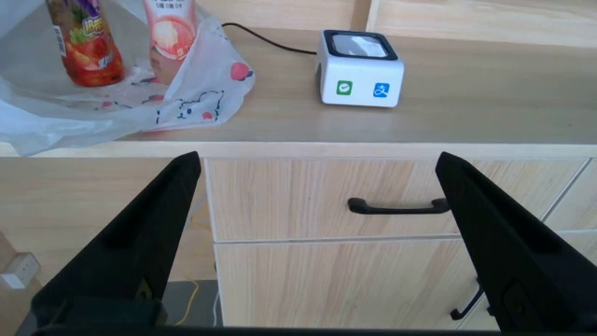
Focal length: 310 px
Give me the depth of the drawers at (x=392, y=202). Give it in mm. 380 mm.
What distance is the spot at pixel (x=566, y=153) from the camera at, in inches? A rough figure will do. 14 in.
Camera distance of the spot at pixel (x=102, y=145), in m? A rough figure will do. 0.29 m.
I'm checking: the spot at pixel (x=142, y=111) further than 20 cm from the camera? Yes.
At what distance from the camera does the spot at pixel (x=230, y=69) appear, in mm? 357 mm.
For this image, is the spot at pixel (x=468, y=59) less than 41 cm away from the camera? No.
